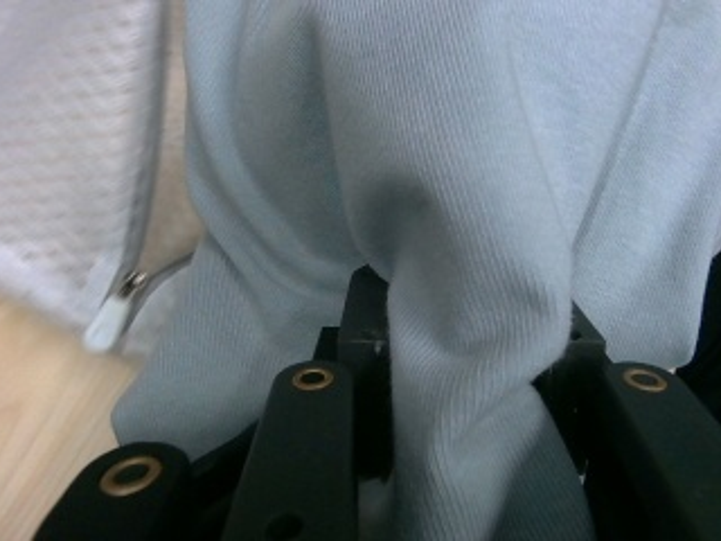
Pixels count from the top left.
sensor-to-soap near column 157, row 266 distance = Not visible.
closest between the point at column 650, row 264 and the garment near column 458, row 170 = The garment near column 458, row 170.
